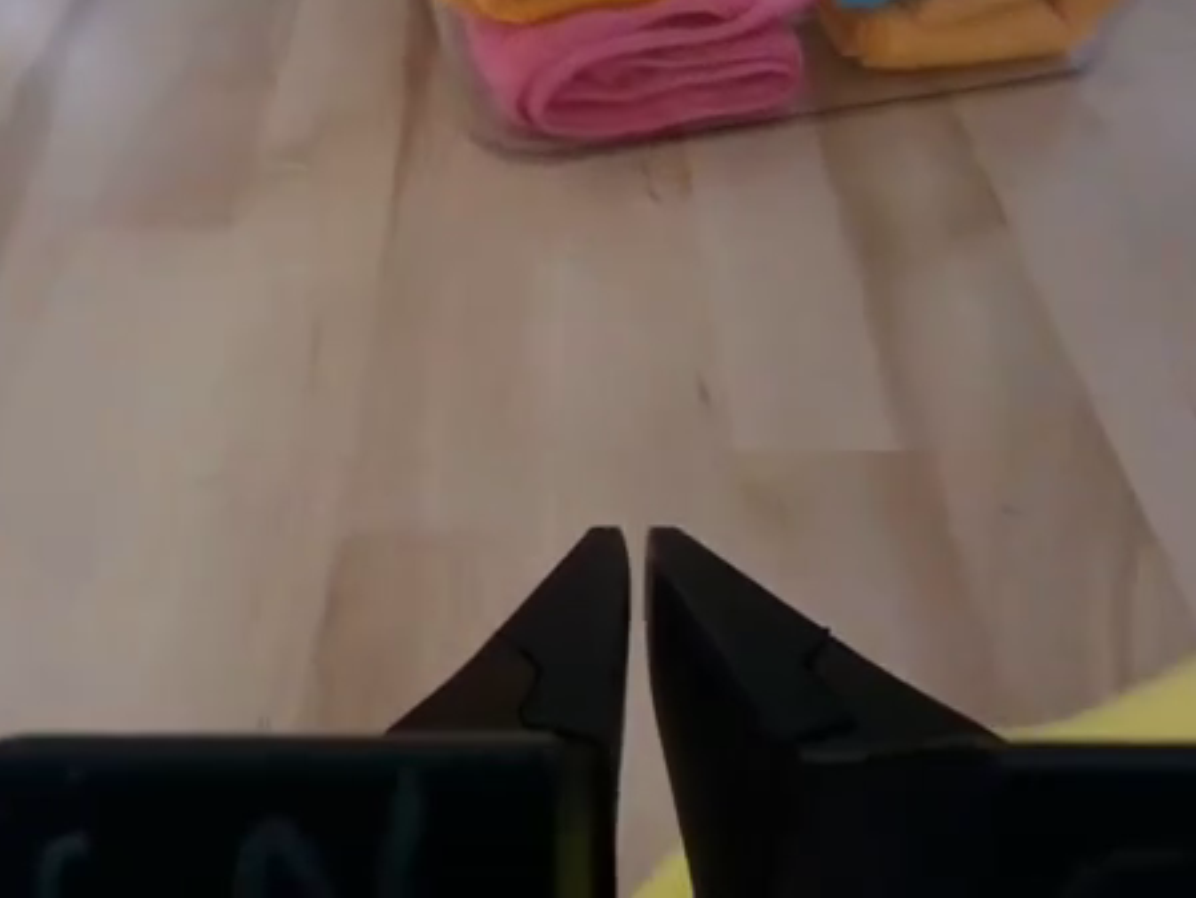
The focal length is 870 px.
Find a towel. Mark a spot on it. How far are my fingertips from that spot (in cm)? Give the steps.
Where the fingertips would meet: pixel (651, 577), depth: about 11.0 cm
Towel: pixel (613, 73), depth: about 26.1 cm
Ahead = object depth - fingertip depth = 26.1 - 11.0 = 15.1 cm
Right of the fingertips: about 0.3 cm
Down from the fingertips: about -12.6 cm
Straight-line distance = sqrt(ahead^2 + right^2 + down^2) = sqrt(15.1^2 + 0.3^2 + (-12.6)^2) = 19.7 cm
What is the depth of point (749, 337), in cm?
23.3
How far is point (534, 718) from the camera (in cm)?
6.1
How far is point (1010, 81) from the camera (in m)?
0.301
